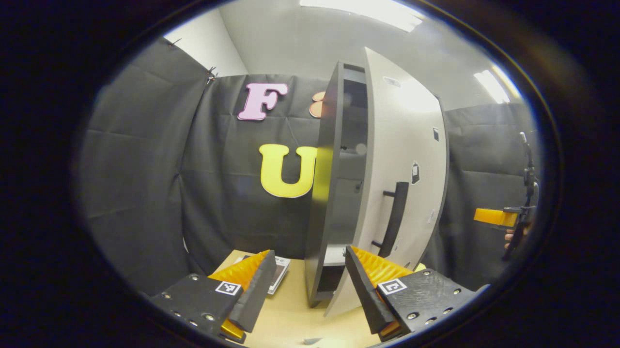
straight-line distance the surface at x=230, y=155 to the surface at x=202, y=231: 59.2 cm
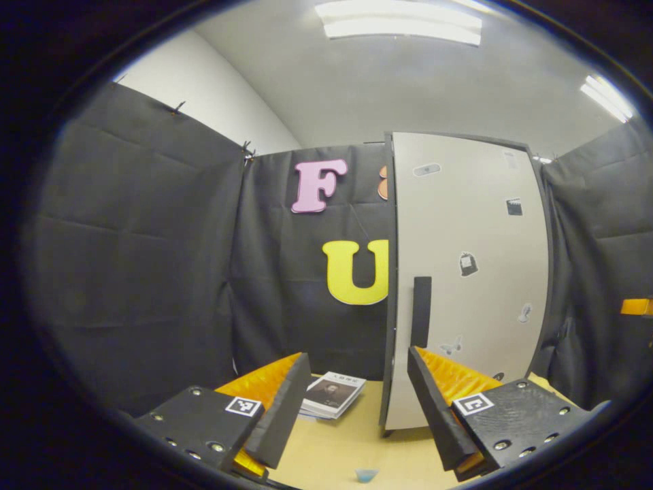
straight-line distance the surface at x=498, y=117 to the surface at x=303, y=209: 241.0 cm
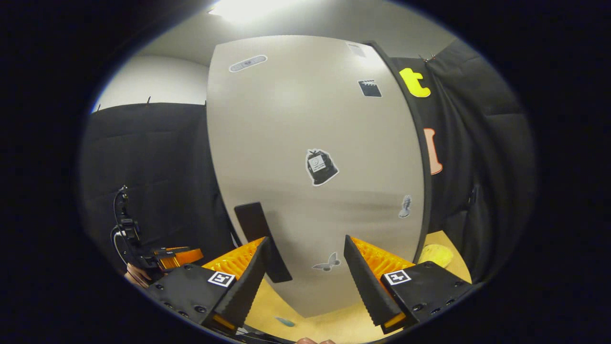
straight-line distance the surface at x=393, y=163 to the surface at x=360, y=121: 8.8 cm
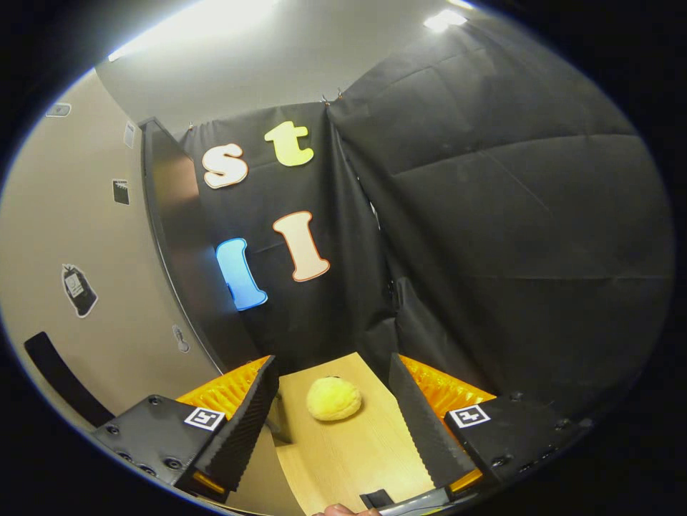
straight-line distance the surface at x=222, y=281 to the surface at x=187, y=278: 23.8 cm
